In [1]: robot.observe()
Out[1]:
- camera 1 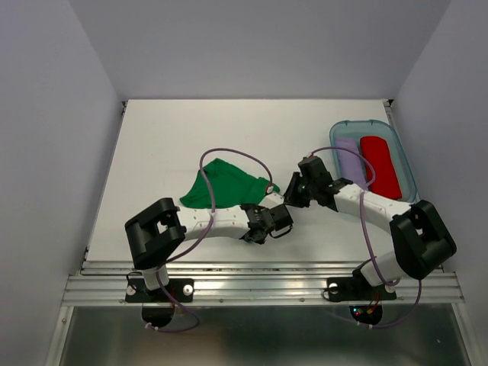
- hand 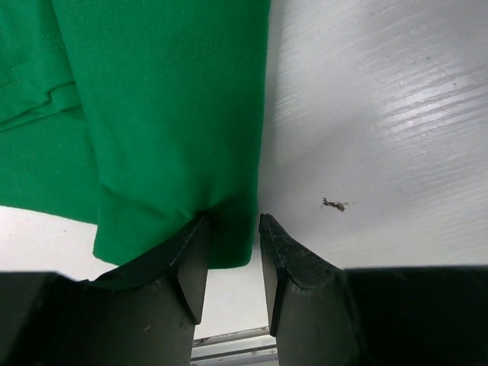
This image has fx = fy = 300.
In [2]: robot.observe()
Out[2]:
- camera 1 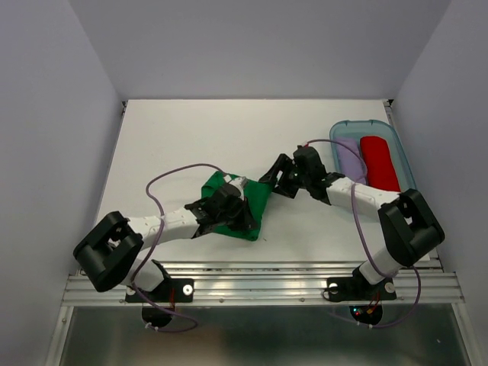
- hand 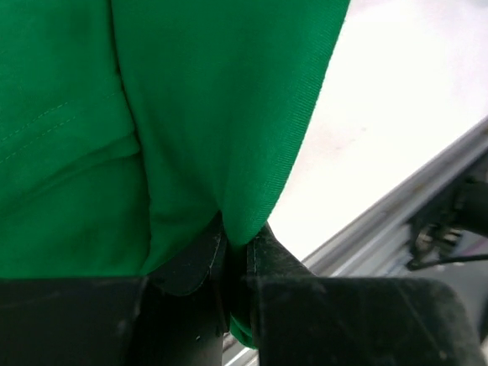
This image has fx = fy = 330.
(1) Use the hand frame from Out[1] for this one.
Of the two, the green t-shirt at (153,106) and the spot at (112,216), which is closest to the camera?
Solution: Out of the green t-shirt at (153,106) and the spot at (112,216), closest to the camera is the green t-shirt at (153,106).
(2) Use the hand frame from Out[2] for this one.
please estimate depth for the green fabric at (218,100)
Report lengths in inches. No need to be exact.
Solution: The green fabric at (218,100) lies at roughly 5 inches from the camera.
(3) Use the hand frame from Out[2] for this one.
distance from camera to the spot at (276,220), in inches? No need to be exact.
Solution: From where the picture was taken, the spot at (276,220) is about 9 inches away.
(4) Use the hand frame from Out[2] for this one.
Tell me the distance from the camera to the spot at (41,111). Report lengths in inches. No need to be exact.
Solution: Seen from the camera, the spot at (41,111) lies at a depth of 5 inches.
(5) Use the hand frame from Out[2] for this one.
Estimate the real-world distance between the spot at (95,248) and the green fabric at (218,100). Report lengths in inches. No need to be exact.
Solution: The 3D distance between the spot at (95,248) and the green fabric at (218,100) comes to 4 inches.
